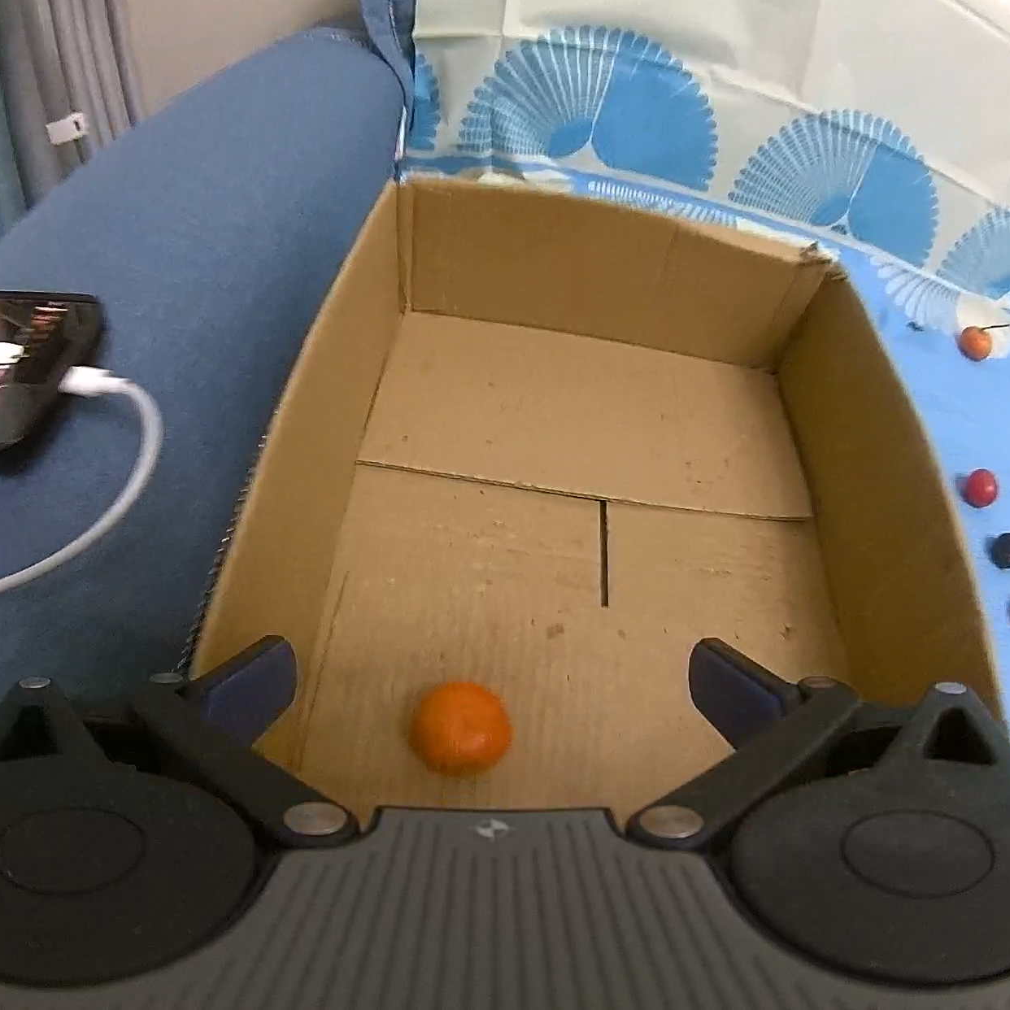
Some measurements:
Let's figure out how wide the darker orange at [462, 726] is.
about 1.6 inches
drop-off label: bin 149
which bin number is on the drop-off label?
bin 149
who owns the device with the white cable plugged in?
Can't tell who owns it from the photo.
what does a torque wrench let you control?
how tight a fastener gets
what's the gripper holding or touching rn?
nothing, jaws are open
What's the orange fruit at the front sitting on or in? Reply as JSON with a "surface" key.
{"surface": "bottom of an open cardboard box"}
